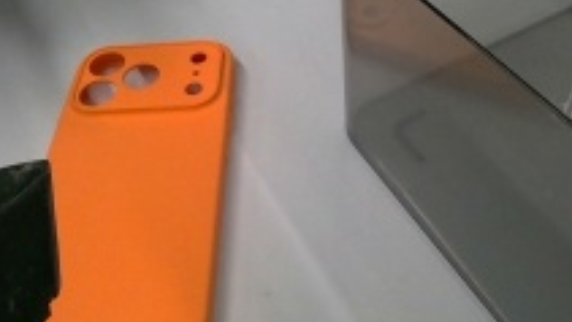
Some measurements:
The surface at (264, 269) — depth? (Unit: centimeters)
21.8cm or so.
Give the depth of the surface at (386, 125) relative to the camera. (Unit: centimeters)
20.7cm from the camera.
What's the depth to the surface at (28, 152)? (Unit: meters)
I'd estimate 0.264m.
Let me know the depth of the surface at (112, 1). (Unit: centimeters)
Maybe 32.8cm.
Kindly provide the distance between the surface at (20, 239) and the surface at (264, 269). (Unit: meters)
approx 0.149m
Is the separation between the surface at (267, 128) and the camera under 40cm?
Yes
